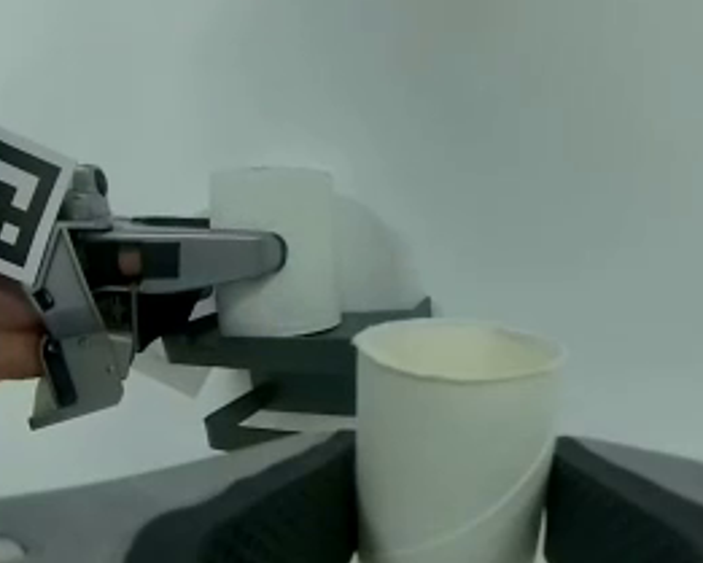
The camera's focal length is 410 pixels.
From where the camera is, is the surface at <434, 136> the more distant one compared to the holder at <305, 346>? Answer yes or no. Yes.
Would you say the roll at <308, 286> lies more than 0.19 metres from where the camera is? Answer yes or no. Yes.
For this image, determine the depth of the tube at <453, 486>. Approximately 0.085 metres.
